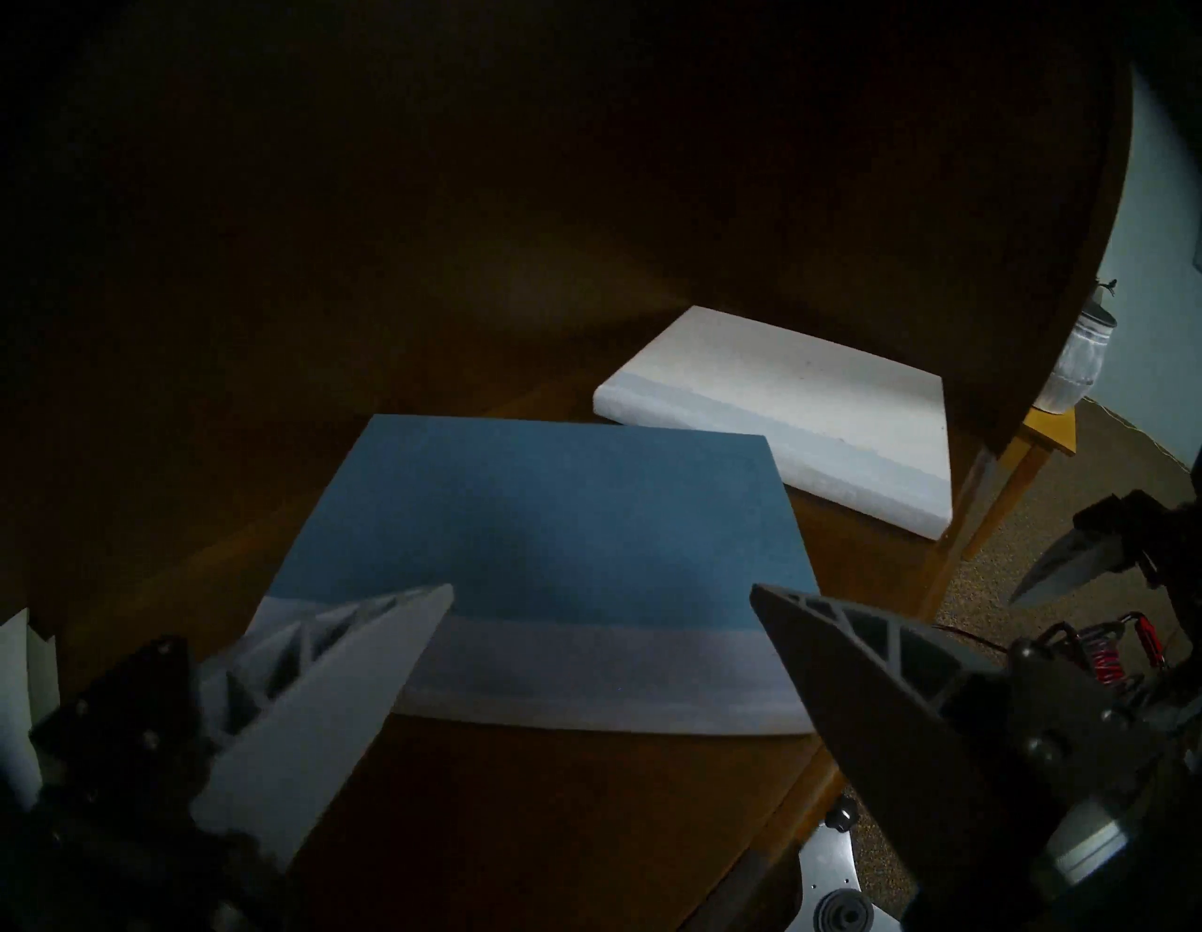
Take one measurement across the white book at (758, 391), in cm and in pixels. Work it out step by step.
Actual size ≈ 23.6 cm
Edge pixels: (643, 349), (949, 463)
Size in pixels = √((949 - 643)² + (463 - 349)²) = 327 px
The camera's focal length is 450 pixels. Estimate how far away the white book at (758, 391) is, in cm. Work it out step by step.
Depth = focal length · actual size / size in pixels = 450 · 23.6 / 327 = 32.5 cm
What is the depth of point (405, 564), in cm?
19.5
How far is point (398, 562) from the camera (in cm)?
19.7
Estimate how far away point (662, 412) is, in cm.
31.0
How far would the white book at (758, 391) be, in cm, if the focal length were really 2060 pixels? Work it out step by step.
Depth = focal length · actual size / size in pixels = 2060 · 23.6 / 327 = 148.7 cm
